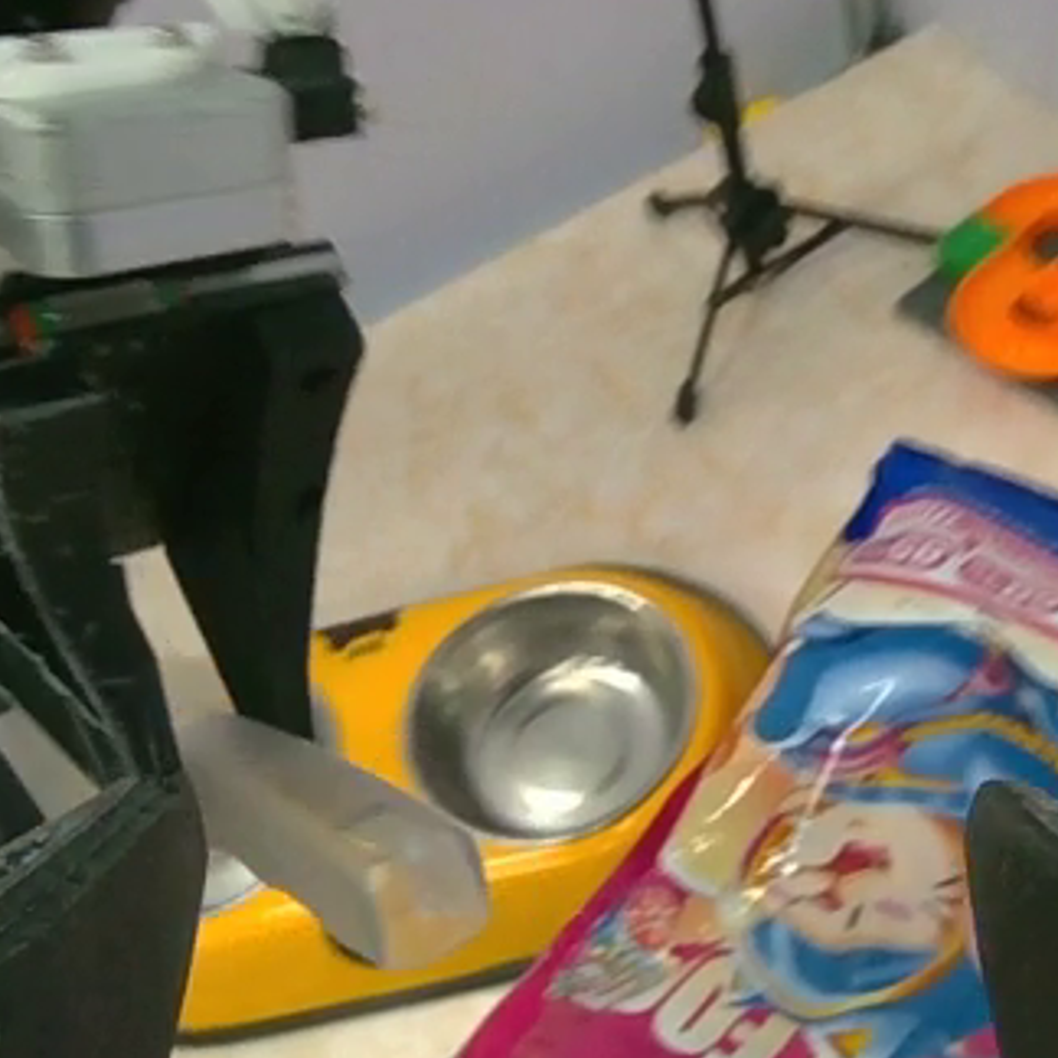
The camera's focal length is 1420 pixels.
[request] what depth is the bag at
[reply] Maybe 41.4cm.
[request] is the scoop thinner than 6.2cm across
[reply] Yes.
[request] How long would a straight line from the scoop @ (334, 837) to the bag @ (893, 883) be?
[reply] My estimate is 21.5cm.
